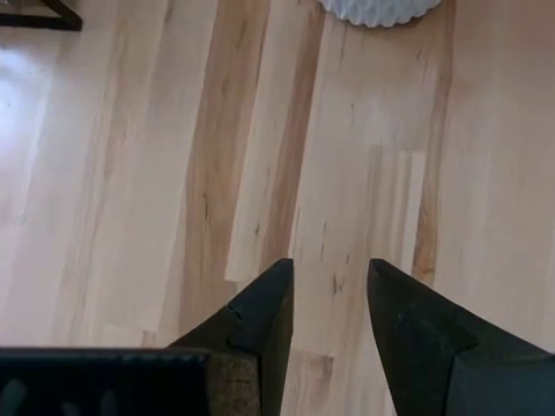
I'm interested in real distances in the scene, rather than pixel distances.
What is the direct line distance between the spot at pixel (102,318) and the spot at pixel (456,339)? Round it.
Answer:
I'd say 12 inches.
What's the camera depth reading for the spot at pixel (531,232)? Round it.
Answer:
About 10 inches from the camera.
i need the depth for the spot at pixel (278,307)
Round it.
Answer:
Close to 3 inches.
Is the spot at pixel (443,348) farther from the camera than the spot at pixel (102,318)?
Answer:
No
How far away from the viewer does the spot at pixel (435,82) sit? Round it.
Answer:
Its depth is about 10 inches.
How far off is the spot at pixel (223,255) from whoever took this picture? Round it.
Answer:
It's 11 inches away.
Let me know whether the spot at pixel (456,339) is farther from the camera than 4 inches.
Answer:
No
